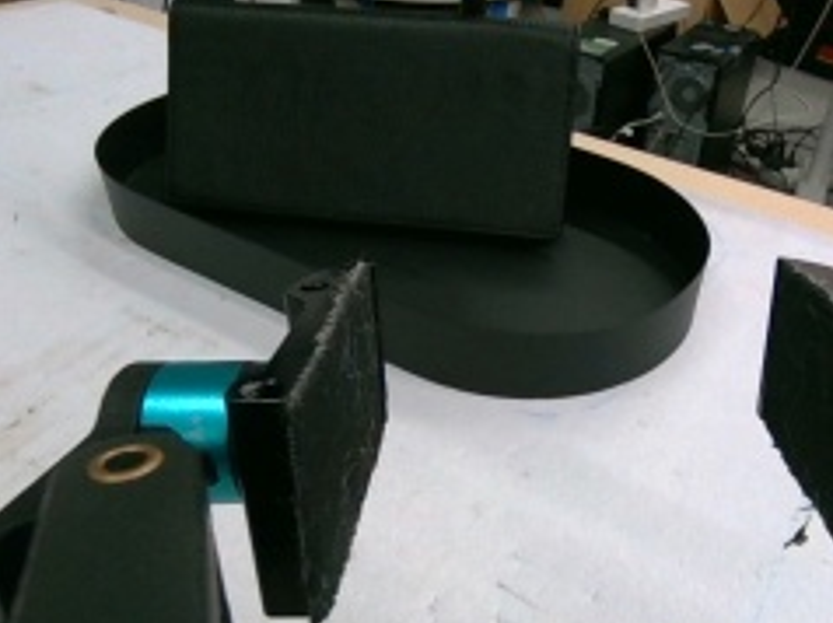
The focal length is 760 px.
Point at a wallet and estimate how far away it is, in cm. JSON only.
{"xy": [362, 117], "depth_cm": 34.0}
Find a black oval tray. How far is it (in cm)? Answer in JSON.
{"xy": [600, 295], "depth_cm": 32.7}
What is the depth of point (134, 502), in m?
0.07
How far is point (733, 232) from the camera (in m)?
0.38
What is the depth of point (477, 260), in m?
0.34
